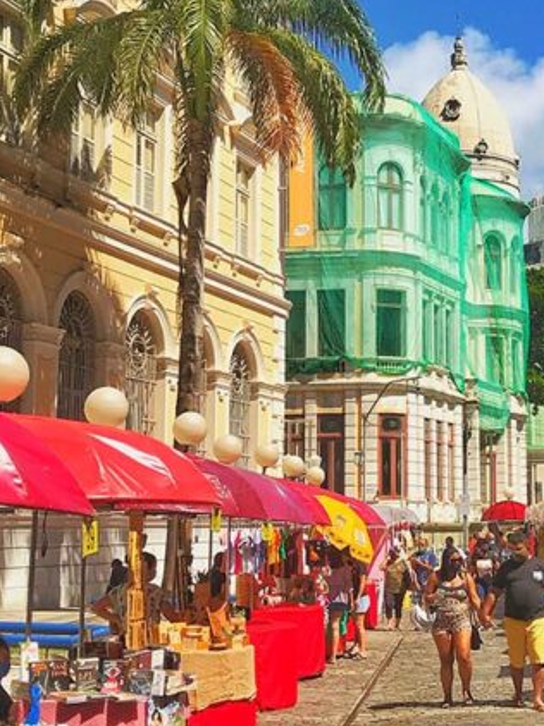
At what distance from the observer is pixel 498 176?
6037 centimetres

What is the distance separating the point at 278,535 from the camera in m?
24.6

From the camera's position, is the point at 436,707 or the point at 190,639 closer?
the point at 190,639

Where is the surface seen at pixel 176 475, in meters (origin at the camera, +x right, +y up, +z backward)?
(-0.73, -0.87, -10.82)

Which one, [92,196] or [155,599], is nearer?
[155,599]

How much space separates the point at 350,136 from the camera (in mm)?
20243

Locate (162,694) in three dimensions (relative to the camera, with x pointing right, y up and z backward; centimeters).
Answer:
(-68, -210, -887)

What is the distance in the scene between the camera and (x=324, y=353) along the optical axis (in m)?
46.7

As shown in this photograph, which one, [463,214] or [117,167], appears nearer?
[117,167]

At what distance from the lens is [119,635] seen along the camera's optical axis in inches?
459

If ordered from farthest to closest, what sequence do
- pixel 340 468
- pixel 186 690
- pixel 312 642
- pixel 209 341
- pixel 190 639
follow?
1. pixel 340 468
2. pixel 209 341
3. pixel 312 642
4. pixel 190 639
5. pixel 186 690

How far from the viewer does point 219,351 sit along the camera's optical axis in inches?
1161

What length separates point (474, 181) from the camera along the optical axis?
2197 inches

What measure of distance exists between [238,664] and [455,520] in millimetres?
36380

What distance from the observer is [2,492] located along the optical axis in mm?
6298

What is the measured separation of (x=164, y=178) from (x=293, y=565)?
26.7 feet

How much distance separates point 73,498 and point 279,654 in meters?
8.19

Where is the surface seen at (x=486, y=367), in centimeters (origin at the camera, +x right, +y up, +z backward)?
(868, -18, -5498)

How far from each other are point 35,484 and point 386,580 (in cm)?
2466

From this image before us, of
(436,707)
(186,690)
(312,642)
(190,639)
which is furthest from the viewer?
(312,642)

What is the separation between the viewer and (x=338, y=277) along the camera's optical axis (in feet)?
154

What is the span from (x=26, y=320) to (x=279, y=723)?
10218 millimetres

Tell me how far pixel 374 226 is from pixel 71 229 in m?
24.9
